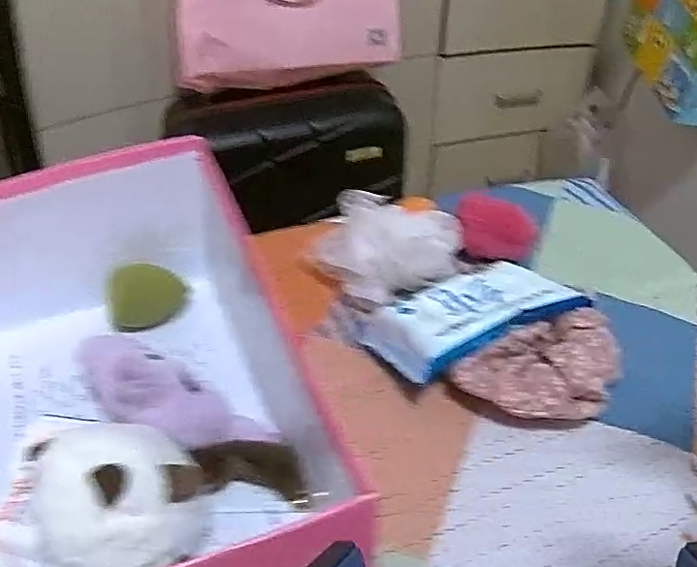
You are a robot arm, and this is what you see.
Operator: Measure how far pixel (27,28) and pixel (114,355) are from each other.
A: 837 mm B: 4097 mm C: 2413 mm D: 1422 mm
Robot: A: 837 mm
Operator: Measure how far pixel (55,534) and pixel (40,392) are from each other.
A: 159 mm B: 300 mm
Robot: A: 159 mm
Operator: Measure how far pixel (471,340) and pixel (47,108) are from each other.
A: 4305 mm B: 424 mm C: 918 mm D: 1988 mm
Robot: C: 918 mm
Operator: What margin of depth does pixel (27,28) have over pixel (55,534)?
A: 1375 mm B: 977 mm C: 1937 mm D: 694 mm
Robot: D: 694 mm
